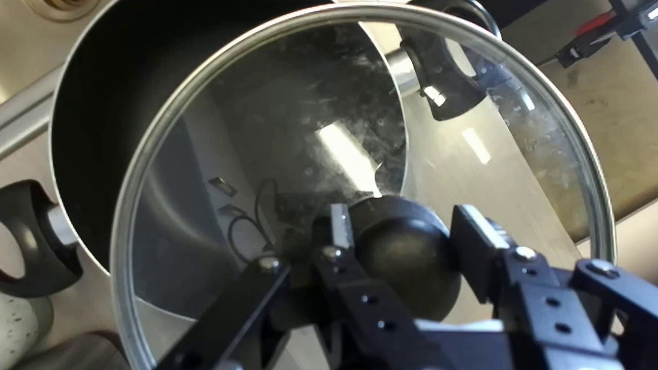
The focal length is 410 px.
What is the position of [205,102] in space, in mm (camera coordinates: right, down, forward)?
(-64, -43, 213)

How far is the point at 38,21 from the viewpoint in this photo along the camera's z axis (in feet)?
1.762

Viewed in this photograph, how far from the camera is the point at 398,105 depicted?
0.228 metres

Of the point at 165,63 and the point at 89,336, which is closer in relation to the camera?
the point at 165,63

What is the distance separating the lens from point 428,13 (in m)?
0.217

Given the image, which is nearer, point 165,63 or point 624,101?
point 165,63

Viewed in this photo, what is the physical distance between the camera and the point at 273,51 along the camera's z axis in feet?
0.713

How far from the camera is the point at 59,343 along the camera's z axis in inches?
15.76

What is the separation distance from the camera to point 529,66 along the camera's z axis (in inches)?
8.60

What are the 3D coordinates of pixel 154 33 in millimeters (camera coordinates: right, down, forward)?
(-135, -118, 318)

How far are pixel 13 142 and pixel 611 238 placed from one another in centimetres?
47.7

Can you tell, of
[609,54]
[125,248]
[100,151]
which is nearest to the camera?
[125,248]

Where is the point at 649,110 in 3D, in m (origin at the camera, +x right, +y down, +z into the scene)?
(1.003, -0.233, 1.294)

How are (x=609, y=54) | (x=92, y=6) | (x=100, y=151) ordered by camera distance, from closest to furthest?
(x=100, y=151) → (x=92, y=6) → (x=609, y=54)

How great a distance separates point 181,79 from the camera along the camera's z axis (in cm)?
37.4

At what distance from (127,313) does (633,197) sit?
5.084ft

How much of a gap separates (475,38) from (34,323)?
16.69 inches

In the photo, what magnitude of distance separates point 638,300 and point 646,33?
18.21 inches

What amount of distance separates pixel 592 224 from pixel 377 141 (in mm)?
123

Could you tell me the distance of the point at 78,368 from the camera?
341 millimetres

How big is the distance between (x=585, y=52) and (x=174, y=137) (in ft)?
1.615

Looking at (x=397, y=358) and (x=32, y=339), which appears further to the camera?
(x=32, y=339)

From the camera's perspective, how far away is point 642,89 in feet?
4.220
